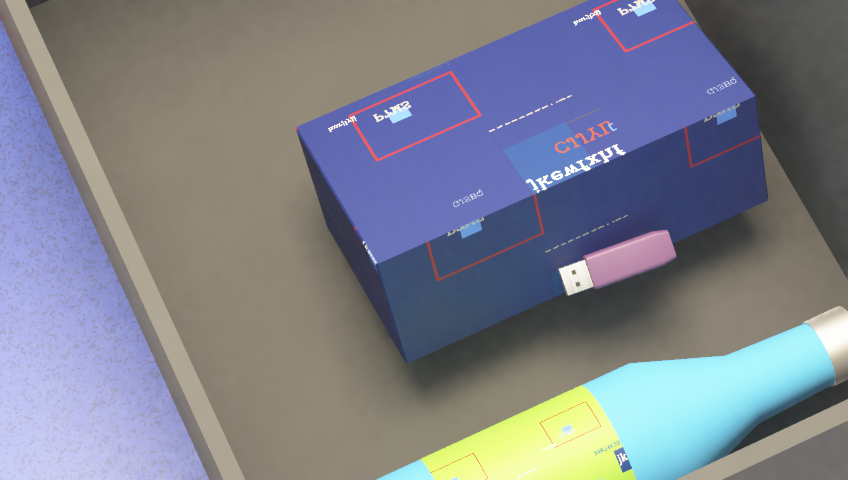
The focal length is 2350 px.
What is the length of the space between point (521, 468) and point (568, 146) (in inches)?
5.32

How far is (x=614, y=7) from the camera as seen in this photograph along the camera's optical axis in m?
1.03

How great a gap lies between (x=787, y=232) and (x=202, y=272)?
0.26 m

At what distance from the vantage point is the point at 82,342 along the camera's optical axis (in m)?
1.05

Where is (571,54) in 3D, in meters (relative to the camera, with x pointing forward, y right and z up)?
(1.016, 0.064, 0.080)

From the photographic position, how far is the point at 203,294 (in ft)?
3.45

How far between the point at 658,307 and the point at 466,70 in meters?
0.14

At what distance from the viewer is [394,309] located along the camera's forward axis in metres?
0.97

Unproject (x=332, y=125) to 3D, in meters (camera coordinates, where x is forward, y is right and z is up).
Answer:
(1.014, -0.039, 0.049)

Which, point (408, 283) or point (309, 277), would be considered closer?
point (408, 283)

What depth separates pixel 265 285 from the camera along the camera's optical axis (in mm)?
1053

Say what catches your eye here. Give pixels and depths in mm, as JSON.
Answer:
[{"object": "USB stick", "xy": [618, 262], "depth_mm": 994}]

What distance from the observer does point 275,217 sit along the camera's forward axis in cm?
106.5

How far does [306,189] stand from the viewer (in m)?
1.07

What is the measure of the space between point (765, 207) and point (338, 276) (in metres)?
0.20

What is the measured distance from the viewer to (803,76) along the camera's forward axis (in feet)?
3.24

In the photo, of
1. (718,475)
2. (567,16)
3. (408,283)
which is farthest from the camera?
(567,16)

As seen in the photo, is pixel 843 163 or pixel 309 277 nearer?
pixel 843 163
